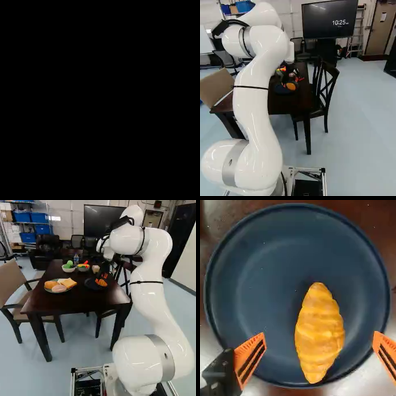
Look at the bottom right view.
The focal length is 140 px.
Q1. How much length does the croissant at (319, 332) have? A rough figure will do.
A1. 0.14 meters

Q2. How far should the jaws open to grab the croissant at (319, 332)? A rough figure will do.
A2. 0.07 meters

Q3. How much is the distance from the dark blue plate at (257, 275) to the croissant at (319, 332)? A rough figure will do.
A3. 0.12 meters

